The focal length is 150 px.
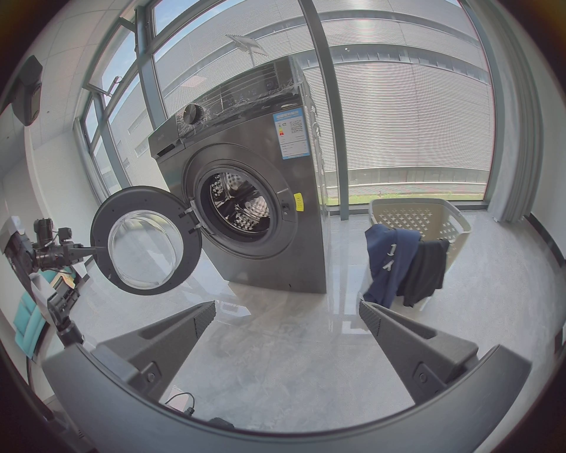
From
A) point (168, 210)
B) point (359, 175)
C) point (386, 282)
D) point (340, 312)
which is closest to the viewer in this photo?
point (386, 282)

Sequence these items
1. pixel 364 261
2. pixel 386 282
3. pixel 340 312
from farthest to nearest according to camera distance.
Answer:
pixel 364 261
pixel 340 312
pixel 386 282

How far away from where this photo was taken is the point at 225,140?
14.37 inches

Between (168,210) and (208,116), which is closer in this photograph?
(208,116)

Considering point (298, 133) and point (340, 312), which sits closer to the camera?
point (298, 133)

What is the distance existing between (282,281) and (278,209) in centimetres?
36.7

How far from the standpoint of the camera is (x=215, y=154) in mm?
404

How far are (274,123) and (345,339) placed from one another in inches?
28.93

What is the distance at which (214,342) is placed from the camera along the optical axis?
0.557 metres

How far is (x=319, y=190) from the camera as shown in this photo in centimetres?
39.6

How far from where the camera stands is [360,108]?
30.30 inches

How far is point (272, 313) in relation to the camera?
647 mm

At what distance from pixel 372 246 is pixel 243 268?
0.558 meters

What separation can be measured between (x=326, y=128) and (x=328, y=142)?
0.093m

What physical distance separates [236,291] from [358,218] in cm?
98.4

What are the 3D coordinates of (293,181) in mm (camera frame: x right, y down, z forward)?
(26, -115, 388)

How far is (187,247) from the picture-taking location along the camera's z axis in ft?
1.865

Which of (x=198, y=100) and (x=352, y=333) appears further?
(x=352, y=333)

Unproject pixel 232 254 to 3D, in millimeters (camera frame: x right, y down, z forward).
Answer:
(-229, 128, 656)

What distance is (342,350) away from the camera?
0.443 metres

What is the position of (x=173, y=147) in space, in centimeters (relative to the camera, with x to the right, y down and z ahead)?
(-37.1, -26.5, 41.1)

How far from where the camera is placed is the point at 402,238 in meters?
0.372

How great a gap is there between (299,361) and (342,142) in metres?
1.104
